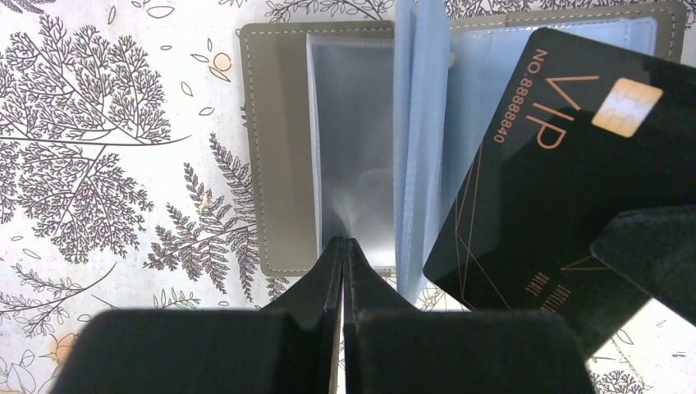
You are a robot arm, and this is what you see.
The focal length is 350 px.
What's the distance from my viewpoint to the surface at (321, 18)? Roughly 0.140 m
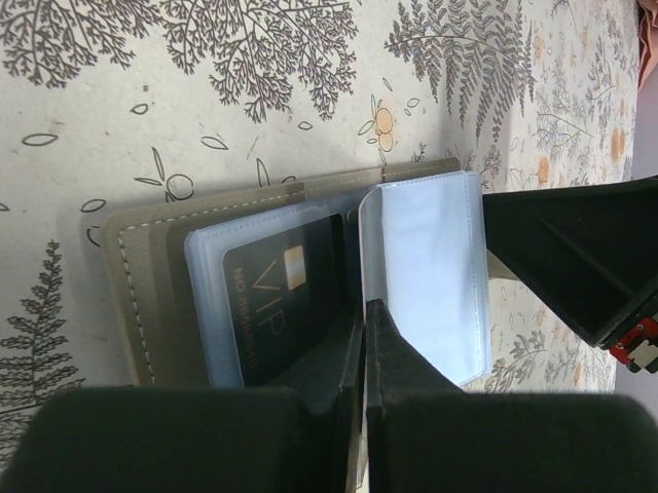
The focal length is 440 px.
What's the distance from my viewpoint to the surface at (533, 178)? Roughly 0.282 m
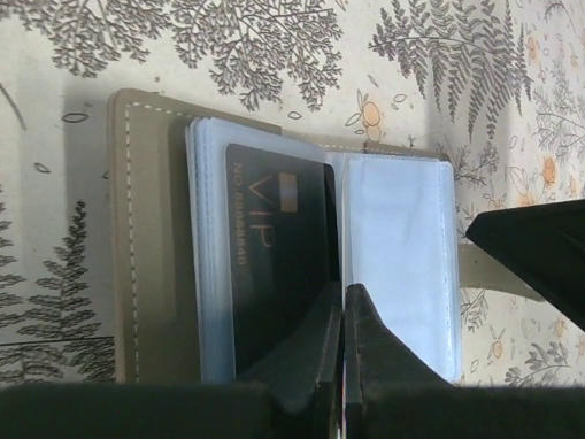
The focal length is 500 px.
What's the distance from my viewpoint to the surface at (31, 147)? Roughly 0.120 m
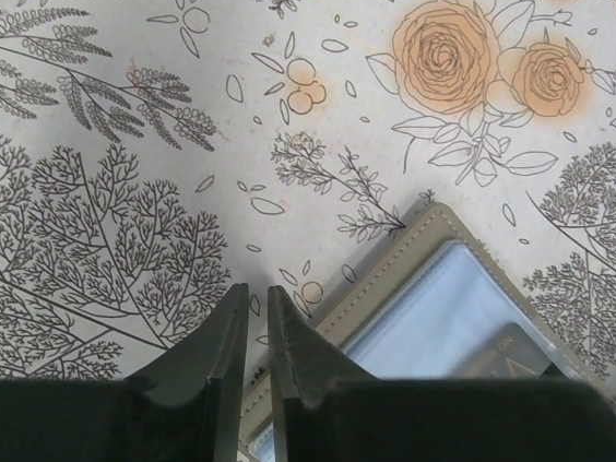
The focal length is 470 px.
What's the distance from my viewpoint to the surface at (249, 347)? Roughly 0.151 m
